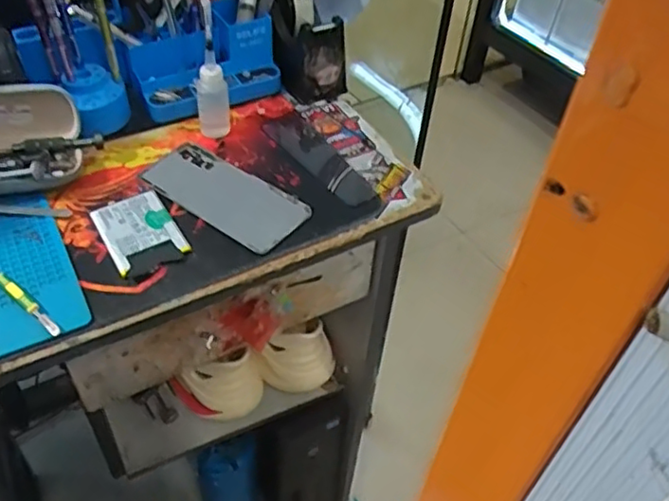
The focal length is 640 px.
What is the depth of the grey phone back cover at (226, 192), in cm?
58.8
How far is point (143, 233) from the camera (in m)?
0.55
